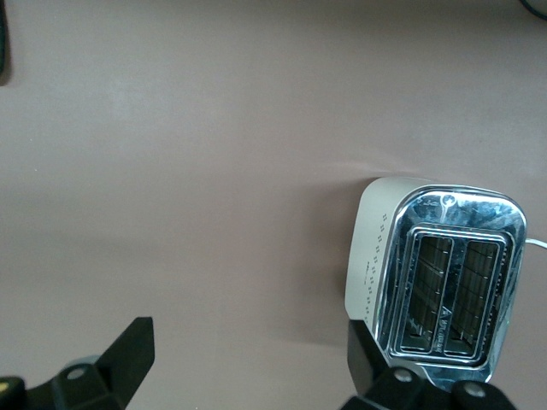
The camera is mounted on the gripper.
> Checking: how far is the toaster near (435, 272) from pixel (349, 137)? Reply in plain English.
~242 millimeters
> Compare the depth of pixel (419, 159) and the toaster near (435, 272). Which is farther? Reply in plain English.
That's pixel (419, 159).
> What is the distance between the camera and pixel (185, 383)? Reply in plain English.
Roughly 581 millimeters.
> How far away does pixel (349, 137) sit from the point where this was shot? Reply in plain English.
I'd estimate 518 millimeters.
> What distance is pixel (279, 181) from the camera at? Reply in plain English.
Close to 528 millimeters.
> how far away is pixel (419, 159) from pixel (93, 105)
Reply in plain English.
Around 518 millimeters.
> Roughly how far is pixel (219, 136) from pixel (185, 383) in the actual scene? Reply in plain English.
About 435 millimeters.
> From the camera, how far is pixel (219, 136)? Reply in plain English.
It's about 518 millimeters away.
